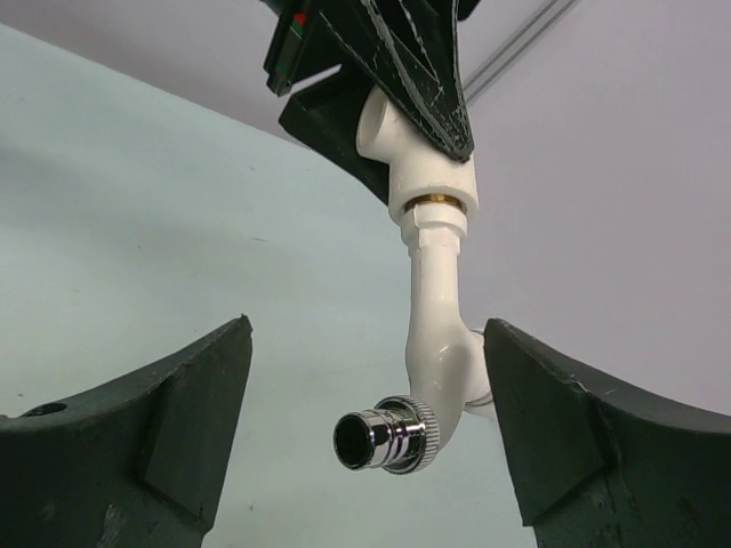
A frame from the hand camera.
the faucet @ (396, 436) less than 20 millimeters from the end effector fingertips
Yes or no? Answer: no
